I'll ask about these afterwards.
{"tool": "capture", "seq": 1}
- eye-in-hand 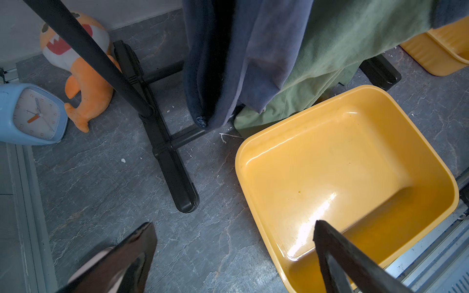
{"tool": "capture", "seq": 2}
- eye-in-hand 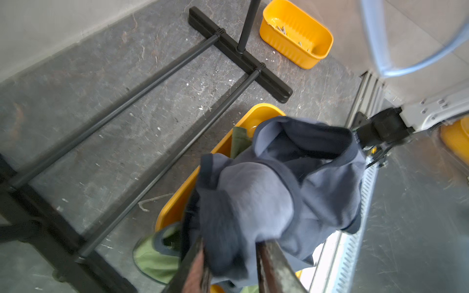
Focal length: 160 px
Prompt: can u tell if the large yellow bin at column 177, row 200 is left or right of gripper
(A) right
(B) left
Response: (B) left

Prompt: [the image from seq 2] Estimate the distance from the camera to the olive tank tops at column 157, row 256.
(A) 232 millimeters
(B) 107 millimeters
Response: (A) 232 millimeters

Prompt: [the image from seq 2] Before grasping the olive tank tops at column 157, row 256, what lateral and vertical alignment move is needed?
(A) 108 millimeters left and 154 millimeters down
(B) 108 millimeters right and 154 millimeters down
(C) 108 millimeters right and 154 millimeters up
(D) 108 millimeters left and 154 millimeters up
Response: (A) 108 millimeters left and 154 millimeters down

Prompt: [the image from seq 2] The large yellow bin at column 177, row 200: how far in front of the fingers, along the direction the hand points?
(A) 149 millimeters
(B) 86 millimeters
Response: (A) 149 millimeters

